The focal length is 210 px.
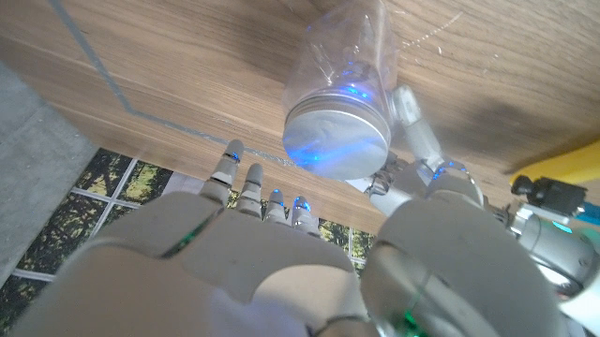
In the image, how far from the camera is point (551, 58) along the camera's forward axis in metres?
0.20

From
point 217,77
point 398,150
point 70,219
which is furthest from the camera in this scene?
point 70,219

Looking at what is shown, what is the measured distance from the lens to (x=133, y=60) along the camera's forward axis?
0.31 m

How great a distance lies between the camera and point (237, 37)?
0.25 m

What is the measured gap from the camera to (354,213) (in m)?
0.59

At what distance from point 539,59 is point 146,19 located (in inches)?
17.08

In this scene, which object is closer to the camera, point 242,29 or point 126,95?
point 242,29

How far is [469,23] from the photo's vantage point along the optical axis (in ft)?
0.64

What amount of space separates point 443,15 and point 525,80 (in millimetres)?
121

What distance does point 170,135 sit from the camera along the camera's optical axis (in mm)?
460

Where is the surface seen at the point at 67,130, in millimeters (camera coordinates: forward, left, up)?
(517, 584, 104)

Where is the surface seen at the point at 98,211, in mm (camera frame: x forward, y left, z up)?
(555, 543, -86)

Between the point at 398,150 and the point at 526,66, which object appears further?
the point at 398,150

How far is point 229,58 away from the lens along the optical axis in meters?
0.28

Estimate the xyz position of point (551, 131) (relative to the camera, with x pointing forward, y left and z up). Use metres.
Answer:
(0.266, -0.316, 0.053)

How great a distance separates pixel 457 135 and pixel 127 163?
80.5 centimetres

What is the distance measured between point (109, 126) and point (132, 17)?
337 millimetres

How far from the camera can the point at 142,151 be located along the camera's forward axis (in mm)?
553

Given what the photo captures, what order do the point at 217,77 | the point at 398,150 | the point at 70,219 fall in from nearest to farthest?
the point at 217,77 < the point at 398,150 < the point at 70,219

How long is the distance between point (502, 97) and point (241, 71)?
1.073ft

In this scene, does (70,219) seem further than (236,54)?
Yes

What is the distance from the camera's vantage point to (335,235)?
2.151 ft

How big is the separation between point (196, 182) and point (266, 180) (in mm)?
250
